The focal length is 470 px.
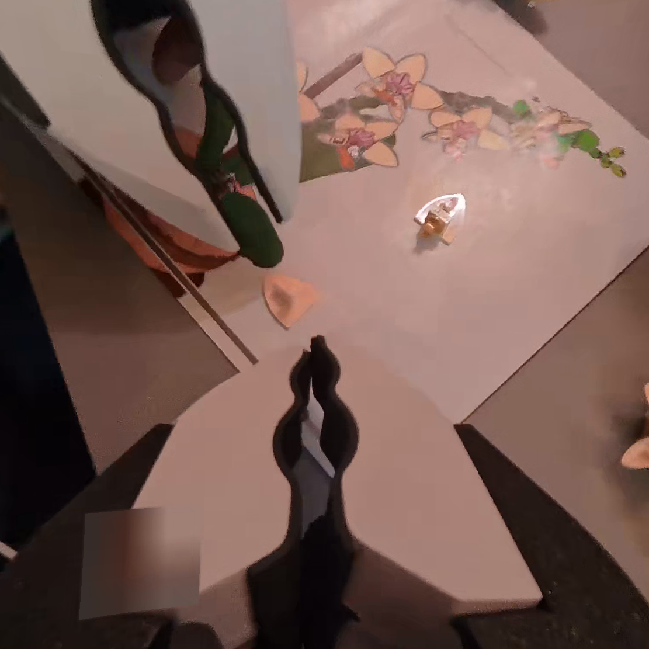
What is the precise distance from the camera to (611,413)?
0.514ft

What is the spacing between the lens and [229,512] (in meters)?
0.072

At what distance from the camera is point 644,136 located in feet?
0.637

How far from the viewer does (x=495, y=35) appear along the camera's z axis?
20.8 centimetres

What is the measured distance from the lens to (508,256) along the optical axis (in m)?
0.176

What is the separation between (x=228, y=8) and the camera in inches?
4.85

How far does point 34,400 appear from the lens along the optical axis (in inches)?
10.55

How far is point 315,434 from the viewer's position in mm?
151
